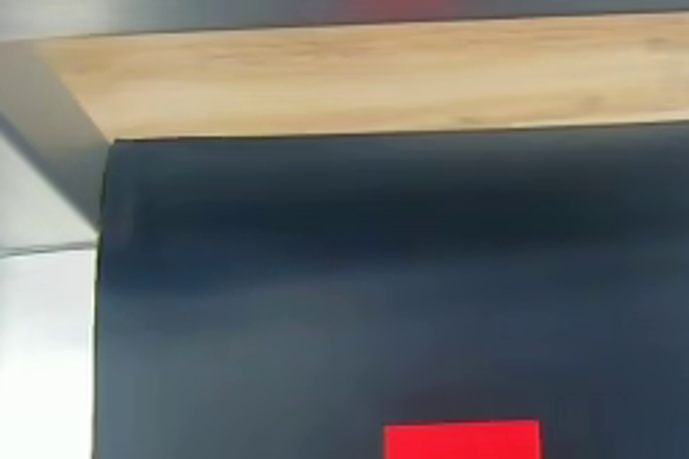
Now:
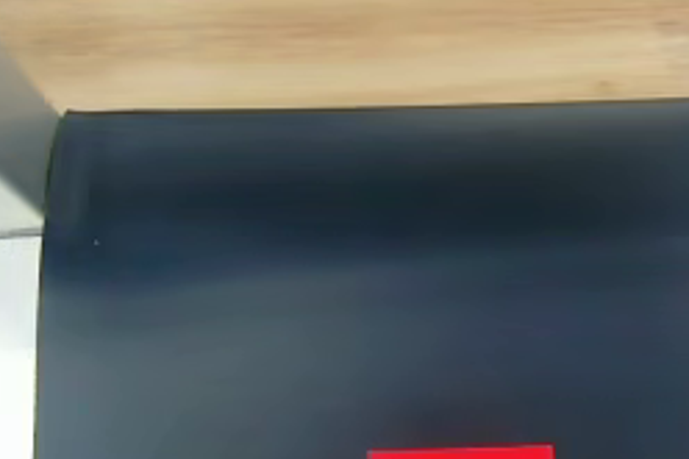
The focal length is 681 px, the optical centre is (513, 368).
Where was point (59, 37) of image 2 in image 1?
[66, 56]
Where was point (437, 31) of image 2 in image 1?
[435, 48]
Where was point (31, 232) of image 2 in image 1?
[87, 245]
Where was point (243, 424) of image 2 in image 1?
[272, 410]
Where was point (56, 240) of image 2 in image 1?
[111, 252]
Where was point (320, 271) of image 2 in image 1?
[338, 277]
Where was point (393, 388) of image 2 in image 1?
[402, 378]
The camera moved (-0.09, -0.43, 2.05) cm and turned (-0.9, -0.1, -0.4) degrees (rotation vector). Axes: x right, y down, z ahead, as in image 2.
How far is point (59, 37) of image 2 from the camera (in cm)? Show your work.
Same point in image 1: (66, 56)
Lens distortion: small
Corrected for the turn = (66, 56) rotated by (0.9, 0.1, 0.4) degrees = (67, 40)
Parallax in x = 67 - 59 = 8 px, too small to triangulate
Estimated depth ≈ 100.4 cm
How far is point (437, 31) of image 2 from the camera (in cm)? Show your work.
Same point in image 1: (435, 48)
Lens distortion: small
Corrected for the turn = (435, 48) rotated by (0.9, 0.1, 0.4) degrees = (438, 34)
Parallax in y = 34 - 31 = 3 px, too small to triangulate
Estimated depth ≈ 106.7 cm
